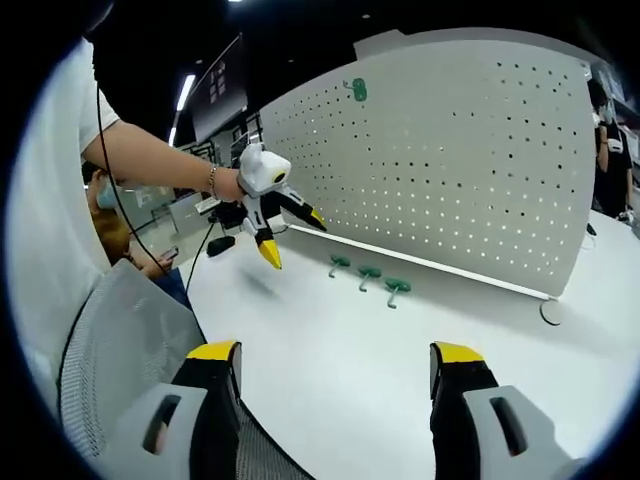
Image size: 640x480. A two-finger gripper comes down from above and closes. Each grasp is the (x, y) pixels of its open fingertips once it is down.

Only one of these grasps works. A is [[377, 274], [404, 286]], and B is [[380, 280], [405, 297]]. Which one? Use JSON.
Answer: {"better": "B", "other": "finger_hits_object"}

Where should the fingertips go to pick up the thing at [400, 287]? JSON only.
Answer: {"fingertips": [[380, 280], [409, 298]]}

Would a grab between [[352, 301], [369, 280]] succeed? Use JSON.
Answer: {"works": false, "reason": "misses"}

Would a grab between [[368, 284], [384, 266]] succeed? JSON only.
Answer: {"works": true}

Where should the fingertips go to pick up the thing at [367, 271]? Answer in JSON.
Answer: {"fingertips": [[360, 282], [375, 266]]}

